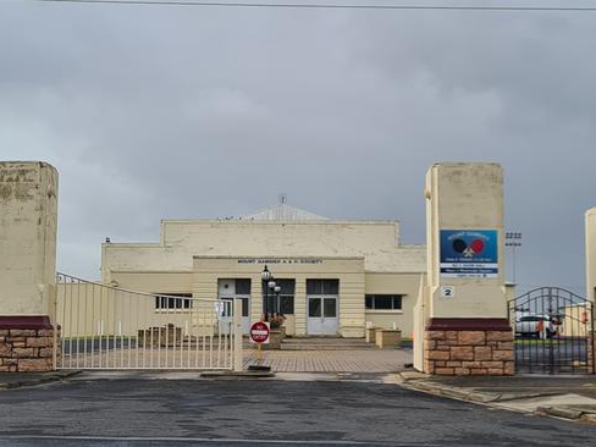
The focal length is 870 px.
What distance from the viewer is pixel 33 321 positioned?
20506 mm

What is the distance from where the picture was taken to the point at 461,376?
2007cm

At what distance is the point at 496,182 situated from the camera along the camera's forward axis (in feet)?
67.9

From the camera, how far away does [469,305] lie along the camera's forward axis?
2040cm

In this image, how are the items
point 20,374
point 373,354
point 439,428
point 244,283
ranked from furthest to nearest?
point 244,283
point 373,354
point 20,374
point 439,428

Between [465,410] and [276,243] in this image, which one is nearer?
[465,410]

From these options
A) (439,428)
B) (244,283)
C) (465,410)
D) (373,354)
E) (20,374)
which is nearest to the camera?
(439,428)

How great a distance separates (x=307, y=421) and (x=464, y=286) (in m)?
9.37

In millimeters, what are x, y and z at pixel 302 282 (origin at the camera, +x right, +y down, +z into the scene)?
(270, 3757, 54887)

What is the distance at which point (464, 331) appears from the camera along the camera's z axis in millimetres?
20303

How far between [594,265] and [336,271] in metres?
34.1

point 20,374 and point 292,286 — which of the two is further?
point 292,286

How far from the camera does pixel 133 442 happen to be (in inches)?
385

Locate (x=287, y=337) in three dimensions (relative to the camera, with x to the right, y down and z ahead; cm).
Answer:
(-61, 675, 5118)

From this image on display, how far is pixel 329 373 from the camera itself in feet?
73.1

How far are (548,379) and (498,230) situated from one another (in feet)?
11.9

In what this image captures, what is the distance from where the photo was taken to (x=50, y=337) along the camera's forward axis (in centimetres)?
2075

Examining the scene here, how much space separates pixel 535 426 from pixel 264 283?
37.6m

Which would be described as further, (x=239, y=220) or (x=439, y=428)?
(x=239, y=220)

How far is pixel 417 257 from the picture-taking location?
58582 mm

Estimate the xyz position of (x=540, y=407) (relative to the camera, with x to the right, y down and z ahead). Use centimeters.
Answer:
(401, 304, 1437)

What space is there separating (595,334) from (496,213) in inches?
150

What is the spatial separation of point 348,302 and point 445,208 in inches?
1362
